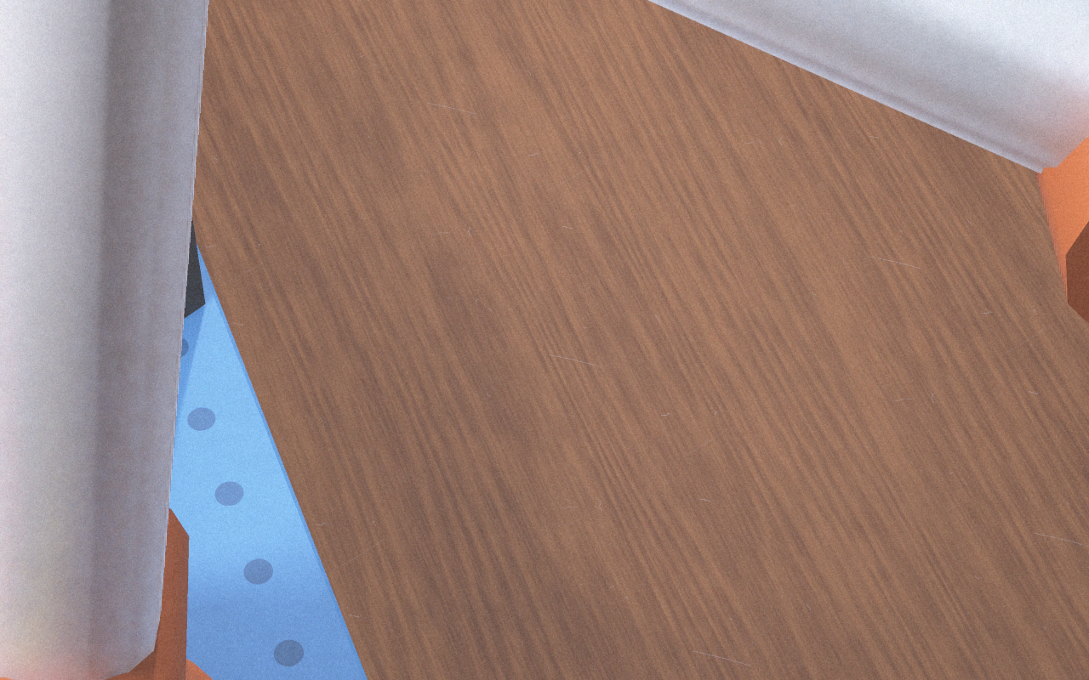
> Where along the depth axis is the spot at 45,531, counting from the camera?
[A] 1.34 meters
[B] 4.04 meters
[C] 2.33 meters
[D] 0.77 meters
[D] 0.77 meters
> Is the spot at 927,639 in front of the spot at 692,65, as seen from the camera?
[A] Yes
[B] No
[A] Yes
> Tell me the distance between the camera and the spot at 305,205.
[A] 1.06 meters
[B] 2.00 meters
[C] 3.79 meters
[B] 2.00 meters
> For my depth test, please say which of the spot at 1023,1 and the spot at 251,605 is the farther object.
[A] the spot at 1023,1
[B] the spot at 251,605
[B] the spot at 251,605
